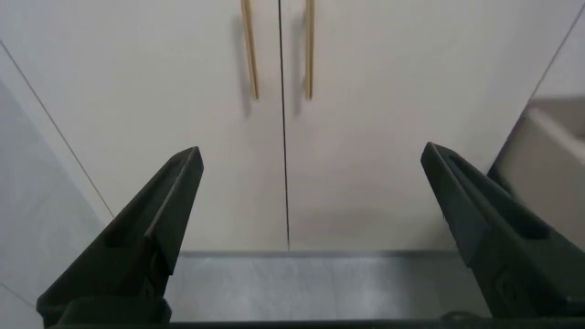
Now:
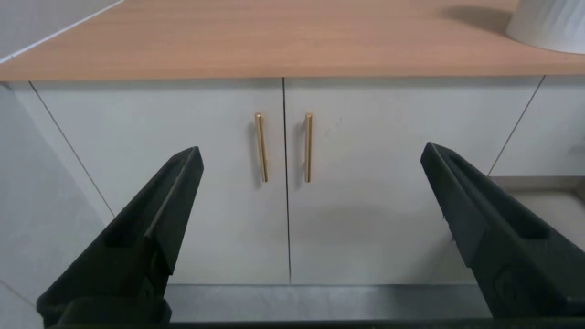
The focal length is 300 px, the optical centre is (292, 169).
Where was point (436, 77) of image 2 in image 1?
out of view
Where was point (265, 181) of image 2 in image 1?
[256, 99]
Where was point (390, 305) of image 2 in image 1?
[401, 277]
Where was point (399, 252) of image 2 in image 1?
[415, 208]
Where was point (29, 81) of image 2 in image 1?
out of view
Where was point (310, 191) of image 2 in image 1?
[311, 116]
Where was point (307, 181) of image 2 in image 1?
[308, 98]
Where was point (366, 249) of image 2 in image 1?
[377, 203]
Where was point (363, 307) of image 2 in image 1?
[371, 279]
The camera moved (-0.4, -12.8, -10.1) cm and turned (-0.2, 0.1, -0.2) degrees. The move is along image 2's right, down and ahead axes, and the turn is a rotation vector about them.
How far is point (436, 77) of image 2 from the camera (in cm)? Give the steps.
In image 1: out of view, so can't triangulate
Depth by eye ≈ 42.7 cm
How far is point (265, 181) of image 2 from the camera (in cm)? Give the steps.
In image 1: (256, 99)
Lens distortion: small
With the camera's turn undone = (256, 99) rotated by (0.2, -0.1, 0.2) degrees = (256, 98)
Parallax in y = 98 - 181 = -83 px
Pixels from centre = 98 - 169 = -71 px
Depth = (focal length · move down - pixels from centre · move ahead) / parallax = (300 · (-12.8) - (-71) · (-10.1)) / (-83) = (-3840 - 717.1) / (-83) = -4557.1 / (-83) = 54.9 cm
